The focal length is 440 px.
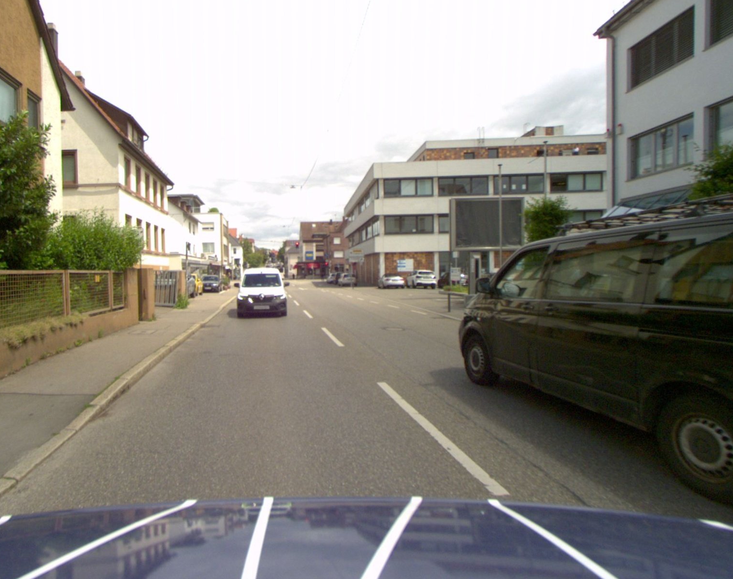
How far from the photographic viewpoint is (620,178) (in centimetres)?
1883

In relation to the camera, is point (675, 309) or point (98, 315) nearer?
point (675, 309)

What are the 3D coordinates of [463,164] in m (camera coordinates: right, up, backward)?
(8.56, 11.92, -44.76)

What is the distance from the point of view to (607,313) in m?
4.46

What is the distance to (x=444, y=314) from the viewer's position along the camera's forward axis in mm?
17422

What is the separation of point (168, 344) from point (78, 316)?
1986 millimetres

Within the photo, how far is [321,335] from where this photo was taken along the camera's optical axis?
37.4 feet

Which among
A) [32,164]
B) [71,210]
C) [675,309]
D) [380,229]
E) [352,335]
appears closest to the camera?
[675,309]

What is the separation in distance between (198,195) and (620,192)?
58.8 m

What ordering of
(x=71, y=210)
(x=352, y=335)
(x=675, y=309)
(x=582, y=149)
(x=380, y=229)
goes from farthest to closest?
(x=582, y=149), (x=380, y=229), (x=71, y=210), (x=352, y=335), (x=675, y=309)

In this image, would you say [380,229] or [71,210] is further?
[380,229]

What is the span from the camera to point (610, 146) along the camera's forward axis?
19.3 m

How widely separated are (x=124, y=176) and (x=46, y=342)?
592 inches

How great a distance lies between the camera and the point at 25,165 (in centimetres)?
539

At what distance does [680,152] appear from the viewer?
16.5 m

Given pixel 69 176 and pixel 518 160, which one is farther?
pixel 518 160

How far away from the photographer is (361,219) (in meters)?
55.2

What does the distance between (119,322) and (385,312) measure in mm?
10858

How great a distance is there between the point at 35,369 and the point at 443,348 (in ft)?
26.1

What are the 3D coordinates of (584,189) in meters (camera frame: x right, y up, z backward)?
(19.63, 9.55, -47.16)

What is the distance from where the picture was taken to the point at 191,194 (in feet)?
211

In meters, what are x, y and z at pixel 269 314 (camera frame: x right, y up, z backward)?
(-3.43, -0.85, -14.69)

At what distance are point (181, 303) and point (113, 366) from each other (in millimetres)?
11470
